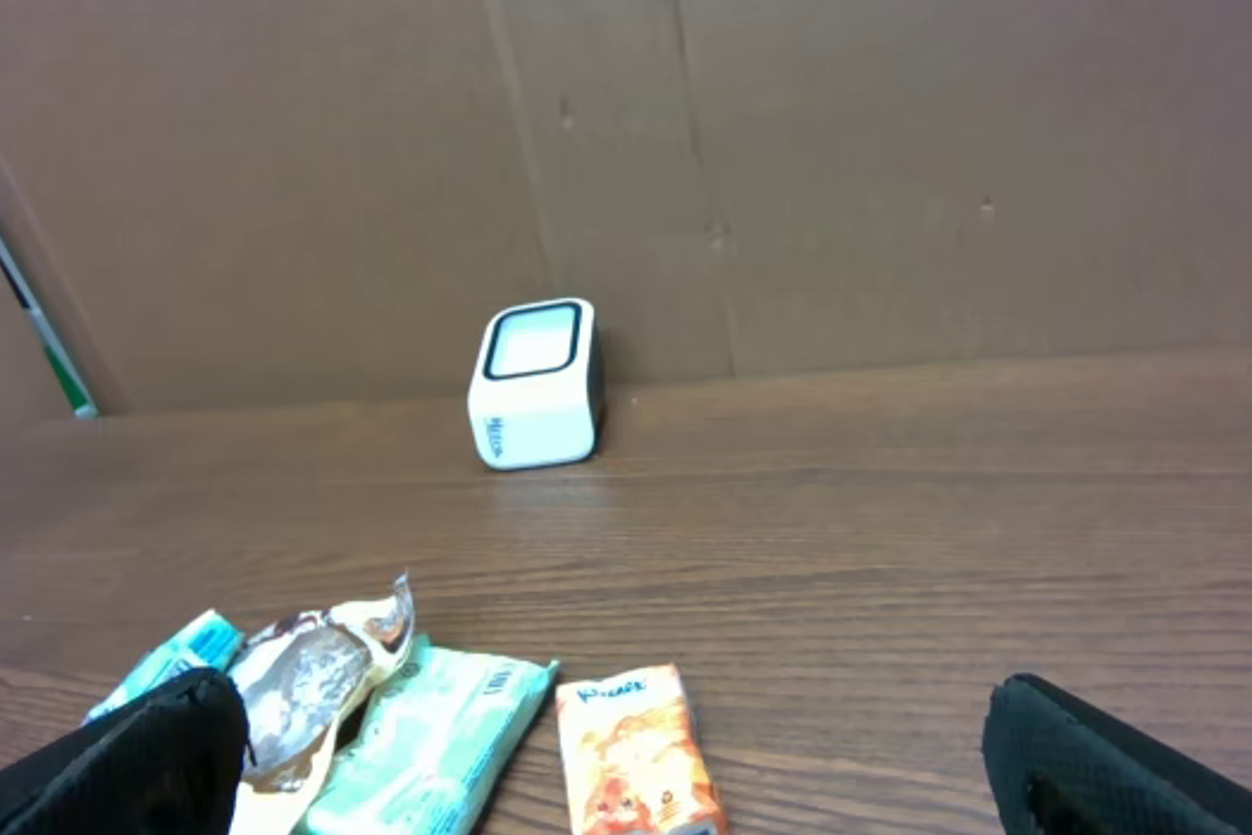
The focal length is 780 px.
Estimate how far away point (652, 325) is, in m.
0.65
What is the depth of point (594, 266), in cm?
64.2
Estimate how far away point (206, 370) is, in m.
0.86
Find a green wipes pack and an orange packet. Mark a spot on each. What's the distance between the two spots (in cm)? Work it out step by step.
Green wipes pack: at (397, 807), depth ≈ 28.0 cm
Orange packet: at (645, 807), depth ≈ 26.2 cm
Gap across the image ≈ 9.0 cm
Depth gap = 28.0 - 26.2 = 1.8 cm
Straight-line distance = √(gap across the image² + depth gap²) = √(9.0² + 1.8²) = 9.2 cm
